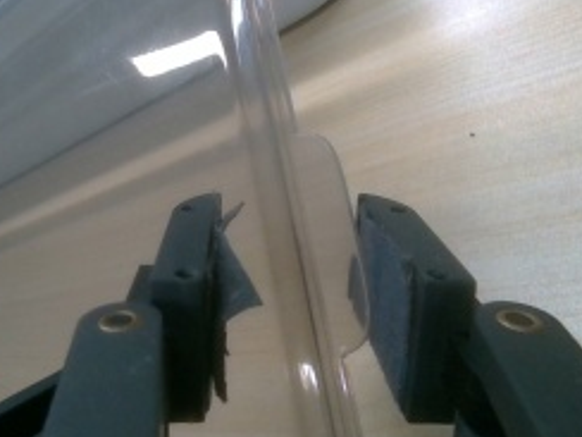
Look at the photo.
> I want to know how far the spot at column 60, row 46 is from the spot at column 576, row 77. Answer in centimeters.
20 cm
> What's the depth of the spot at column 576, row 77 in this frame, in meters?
0.14 m
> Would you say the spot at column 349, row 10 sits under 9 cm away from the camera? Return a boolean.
False
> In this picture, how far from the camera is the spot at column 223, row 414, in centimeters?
14 cm
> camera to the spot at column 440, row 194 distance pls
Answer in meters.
0.15 m
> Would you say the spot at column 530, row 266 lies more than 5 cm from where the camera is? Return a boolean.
True
